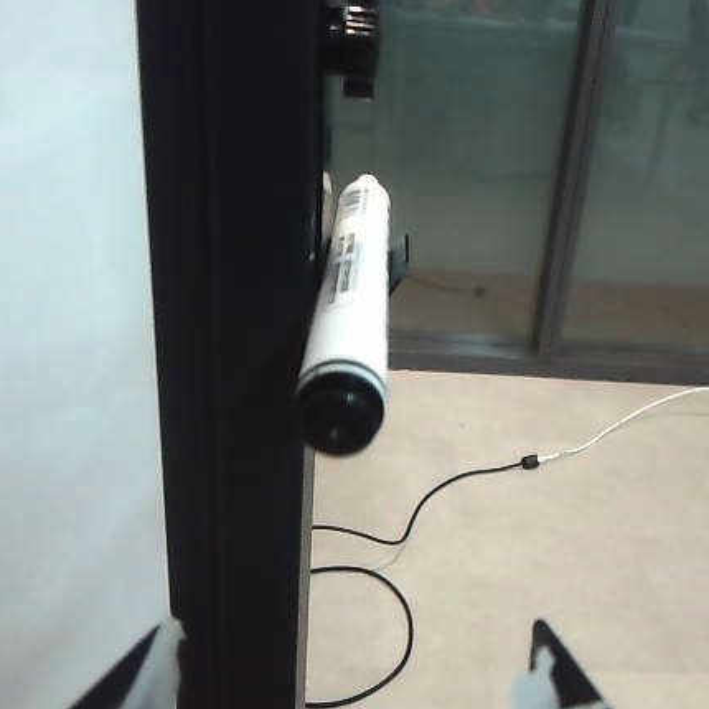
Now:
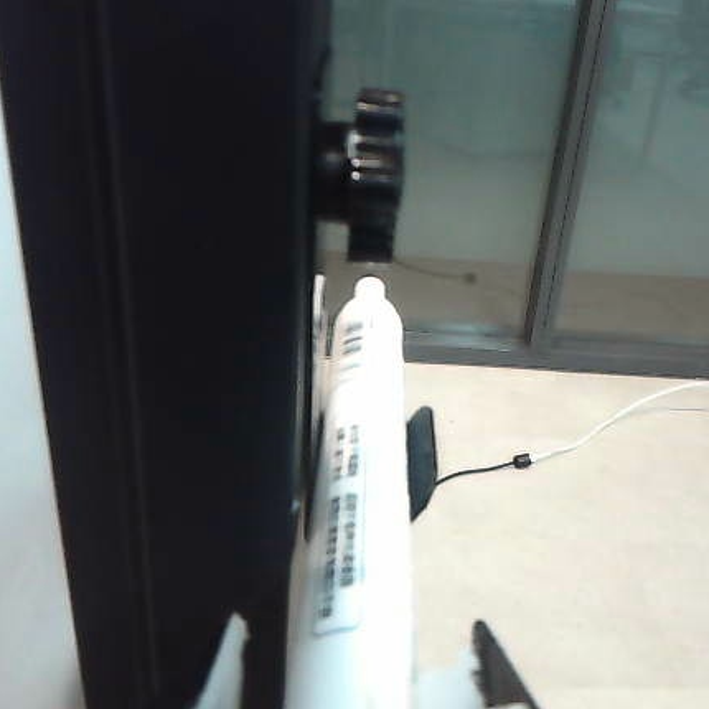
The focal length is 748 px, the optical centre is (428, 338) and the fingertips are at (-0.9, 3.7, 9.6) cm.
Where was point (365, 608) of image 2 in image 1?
[354, 299]
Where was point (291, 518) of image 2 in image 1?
[309, 270]
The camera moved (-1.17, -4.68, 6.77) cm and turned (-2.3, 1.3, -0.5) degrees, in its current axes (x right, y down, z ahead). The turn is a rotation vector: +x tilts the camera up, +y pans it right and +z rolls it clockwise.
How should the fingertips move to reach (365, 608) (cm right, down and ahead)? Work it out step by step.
Match in image 1: (354, 299)
Lens distortion: small
With the camera's turn undone = (354, 299) rotated by (2.3, -1.3, 0.5) degrees = (337, 268)
Parallax in y = 268 - 608 = -340 px
Pixels from centre = 268 - 338 = -70 px
Depth = (focal length * move down - pixels from centre * move ahead) / parallax = (748 * (-4.68) - (-70) * 6.77) / (-340) = (-3500.64 - (-473.9)) / (-340) = -3026.74 / (-340) = 8.9 cm
Right of the camera = (x - centre x) * depth / focal length = (365 - 428) * 8.9 / 748 = -0.7 cm
Down from the camera = (y - centre y) * depth / focal length = (608 - 338) * 8.9 / 748 = 3.2 cm
From the fingertips = (right, down, depth) - fingertips = (-0.7, 3.2, 8.9) - (-0.9, 3.7, 9.6) = (0.2, -0.5, -0.7) cm
Between the fingers? yes
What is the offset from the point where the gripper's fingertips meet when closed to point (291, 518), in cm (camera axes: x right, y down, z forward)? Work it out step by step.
Match in image 1: (309, 270)
Lens distortion: small
With the camera's turn undone = (309, 270) rotated by (2.3, -1.3, 0.5) degrees = (292, 238)
Parallax in y = 238 - 518 = -280 px
Pixels from centre = 238 - 338 = -100 px
Depth = (focal length * move down - pixels from centre * move ahead) / parallax = (748 * (-4.68) - (-100) * 6.77) / (-280) = (-3500.64 - (-677)) / (-280) = -2823.64 / (-280) = 10.1 cm
Right of the camera = (x - centre x) * depth / focal length = (291 - 428) * 10.1 / 748 = -1.8 cm
Down from the camera = (y - centre y) * depth / focal length = (518 - 338) * 10.1 / 748 = 2.4 cm
From the fingertips = (right, down, depth) - fingertips = (-1.8, 2.4, 10.1) - (-0.9, 3.7, 9.6) = (-0.9, -1.3, 0.5) cm
Between the fingers? maybe
